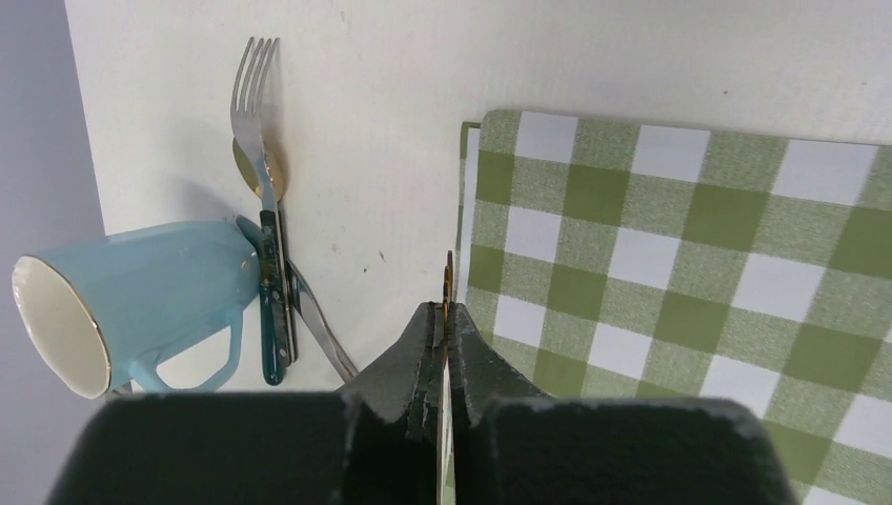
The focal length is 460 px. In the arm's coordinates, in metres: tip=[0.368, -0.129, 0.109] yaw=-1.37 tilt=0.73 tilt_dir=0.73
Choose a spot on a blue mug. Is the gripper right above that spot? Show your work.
Blue mug: at (128, 295)
Going straight down, the gripper lands at: (519, 255)
Gap right in the picture ≈ -0.179 m
Gap up in the picture ≈ -0.022 m
Picture right, in the arm's axes = (cos(yaw), sin(yaw)) = (cos(-1.37), sin(-1.37)) = (0.199, -0.980)
Picture up, in the arm's axes = (-sin(yaw), cos(yaw)) = (0.980, 0.199)
Move = gap right * picture right + gap up * picture up = -0.179 * (0.199, -0.980) + (-0.022) * (0.980, 0.199) = (-0.057, 0.171) m
New position = tip + move = (0.368, -0.129) + (-0.057, 0.171) = (0.311, 0.042) m
Distance to move = sqrt((-0.057)^2 + 0.171^2) = 0.180 m
Lined up (within 0.02 m)? 0.180 >= 0.02, so no
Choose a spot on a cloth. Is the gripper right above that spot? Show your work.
Cloth: at (676, 249)
Going straight down, the gripper lands at: (519, 255)
Gap right in the picture ≈ 0.068 m
Gap up in the picture ≈ 0.012 m
Picture right, in the arm's axes = (cos(yaw), sin(yaw)) = (cos(-1.37), sin(-1.37)) = (0.199, -0.980)
Picture up, in the arm's axes = (-sin(yaw), cos(yaw)) = (0.980, 0.199)
Move = gap right * picture right + gap up * picture up = 0.068 * (0.199, -0.980) + 0.012 * (0.980, 0.199) = (0.025, -0.064) m
New position = tip + move = (0.368, -0.129) + (0.025, -0.064) = (0.393, -0.193) m
Distance to move = sqrt(0.025^2 + (-0.064)^2) = 0.069 m
Lined up (within 0.02 m)? 0.069 >= 0.02, so no
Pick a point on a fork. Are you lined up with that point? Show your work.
Fork: at (280, 349)
Going straight down, the gripper lands at: (519, 255)
Gap right in the picture ≈ -0.176 m
Gap up in the picture ≈ -0.093 m
Picture right, in the arm's axes = (cos(yaw), sin(yaw)) = (cos(-1.37), sin(-1.37)) = (0.199, -0.980)
Picture up, in the arm's axes = (-sin(yaw), cos(yaw)) = (0.980, 0.199)
Move = gap right * picture right + gap up * picture up = -0.176 * (0.199, -0.980) + (-0.093) * (0.980, 0.199) = (-0.126, 0.154) m
New position = tip + move = (0.368, -0.129) + (-0.126, 0.154) = (0.242, 0.025) m
Distance to move = sqrt((-0.126)^2 + 0.154^2) = 0.199 m
Lined up (within 0.02 m)? 0.199 >= 0.02, so no
